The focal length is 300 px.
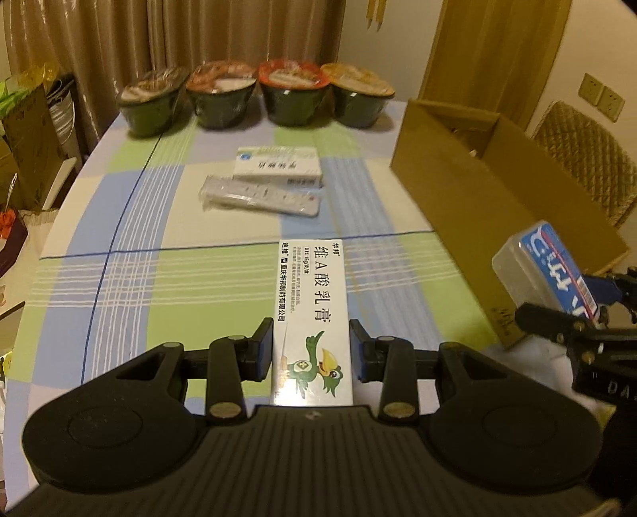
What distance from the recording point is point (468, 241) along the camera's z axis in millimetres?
319

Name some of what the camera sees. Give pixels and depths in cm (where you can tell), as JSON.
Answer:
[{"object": "wicker chair", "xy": [589, 158]}, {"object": "bagged remote", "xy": [259, 195], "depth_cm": 36.9}, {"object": "white medicine box", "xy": [278, 167], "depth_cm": 39.7}, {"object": "white ointment box", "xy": [313, 302]}, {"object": "floss case", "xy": [546, 271]}]

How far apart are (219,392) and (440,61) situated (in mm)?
842

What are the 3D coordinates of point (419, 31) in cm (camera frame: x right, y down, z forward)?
(28.7, -61.5, 60.7)

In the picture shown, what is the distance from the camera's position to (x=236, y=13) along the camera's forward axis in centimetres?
99.0

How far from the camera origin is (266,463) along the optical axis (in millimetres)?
46

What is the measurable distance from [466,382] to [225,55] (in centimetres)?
156.0

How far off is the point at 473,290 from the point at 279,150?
333 mm

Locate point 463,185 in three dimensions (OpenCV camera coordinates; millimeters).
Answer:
(172, -81, 308)

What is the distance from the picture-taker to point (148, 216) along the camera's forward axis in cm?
34.5

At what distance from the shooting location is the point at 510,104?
0.732m

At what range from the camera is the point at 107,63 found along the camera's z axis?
3.043 feet

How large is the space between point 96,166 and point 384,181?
0.500 metres

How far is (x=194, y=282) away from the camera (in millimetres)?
296

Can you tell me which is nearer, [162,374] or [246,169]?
[162,374]

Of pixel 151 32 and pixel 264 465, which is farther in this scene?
pixel 151 32

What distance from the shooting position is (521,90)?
68.9cm

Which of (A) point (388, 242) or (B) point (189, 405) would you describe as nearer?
(B) point (189, 405)
